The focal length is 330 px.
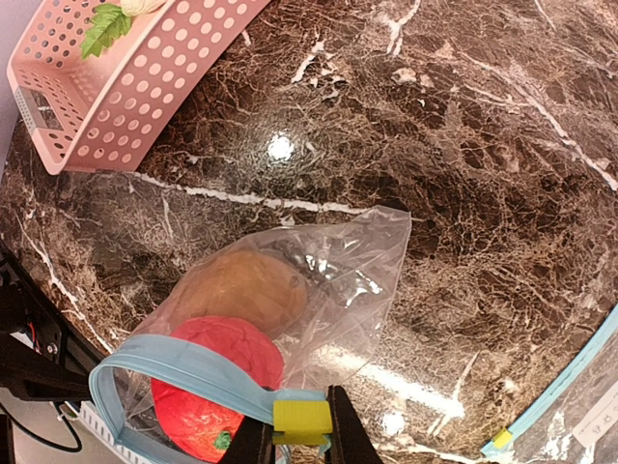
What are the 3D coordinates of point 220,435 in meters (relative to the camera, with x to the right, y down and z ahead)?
(-0.030, 0.078, 0.108)

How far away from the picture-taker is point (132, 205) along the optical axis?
0.266m

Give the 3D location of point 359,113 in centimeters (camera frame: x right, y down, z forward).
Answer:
(4.0, -7.9, 20.9)

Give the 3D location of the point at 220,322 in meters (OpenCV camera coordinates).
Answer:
(-0.035, 0.039, 0.138)

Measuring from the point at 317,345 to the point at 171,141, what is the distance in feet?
0.639

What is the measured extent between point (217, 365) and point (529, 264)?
0.649ft

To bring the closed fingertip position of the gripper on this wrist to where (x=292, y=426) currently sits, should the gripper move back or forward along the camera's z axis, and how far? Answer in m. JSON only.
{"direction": "back", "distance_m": 0.024}

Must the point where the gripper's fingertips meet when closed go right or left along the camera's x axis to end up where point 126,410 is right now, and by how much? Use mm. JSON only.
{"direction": "left", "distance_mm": 91}

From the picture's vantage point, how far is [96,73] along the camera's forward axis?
28.1 centimetres

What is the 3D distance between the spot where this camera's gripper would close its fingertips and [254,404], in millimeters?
25

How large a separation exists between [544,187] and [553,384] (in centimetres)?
13.8

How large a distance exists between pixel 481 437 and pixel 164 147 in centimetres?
33.7

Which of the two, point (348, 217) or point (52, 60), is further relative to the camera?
point (52, 60)

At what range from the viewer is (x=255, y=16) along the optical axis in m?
0.230

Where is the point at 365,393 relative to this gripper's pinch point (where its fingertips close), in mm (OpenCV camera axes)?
(45, 61, 116)

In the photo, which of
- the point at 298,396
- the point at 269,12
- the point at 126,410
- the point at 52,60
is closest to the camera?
the point at 298,396

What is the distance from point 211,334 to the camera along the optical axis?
0.129 meters

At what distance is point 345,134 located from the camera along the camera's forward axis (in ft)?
0.696

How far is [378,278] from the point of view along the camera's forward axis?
20.6 centimetres

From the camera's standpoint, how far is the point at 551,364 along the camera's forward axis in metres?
0.171

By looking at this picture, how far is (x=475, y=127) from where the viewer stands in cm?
18.7

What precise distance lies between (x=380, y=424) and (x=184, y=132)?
269 millimetres

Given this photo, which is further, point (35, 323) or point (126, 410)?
point (35, 323)

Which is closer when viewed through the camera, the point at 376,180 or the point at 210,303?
the point at 210,303

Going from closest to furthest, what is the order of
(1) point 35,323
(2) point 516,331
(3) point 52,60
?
1. (2) point 516,331
2. (3) point 52,60
3. (1) point 35,323

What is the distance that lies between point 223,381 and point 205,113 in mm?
221

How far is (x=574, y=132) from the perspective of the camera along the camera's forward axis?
16.6cm
